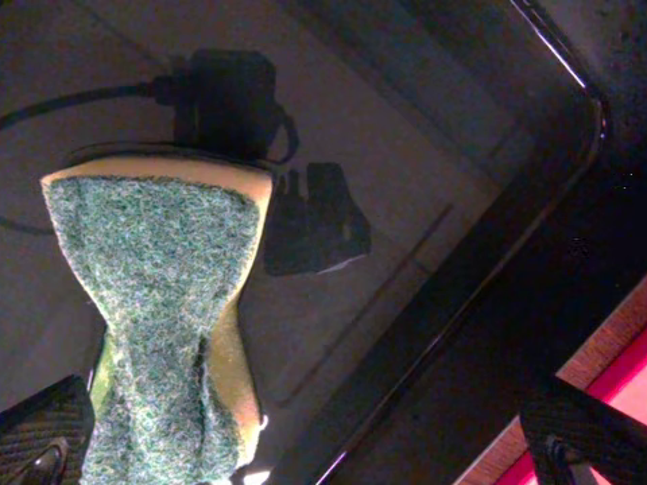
**Question:** How far is the spot at (239, 113) beyond the spot at (640, 441) as seen from the camera? Report lengths in mm. No need to be exact. Number only.
**Answer:** 53

**Question:** How far is the spot at (33, 92) from me, looking through this camera? Report lengths in mm. No need to be exact. Number only.
**Answer:** 110

**Question:** Is the spot at (537, 334) more than 200 mm from where the picture was taken?
**Answer:** Nope

**Question:** Could you tell me how far apart the spot at (239, 113) and the spot at (33, 92) really are? Report lengths in mm. No need to be exact. Number only.
**Answer:** 53

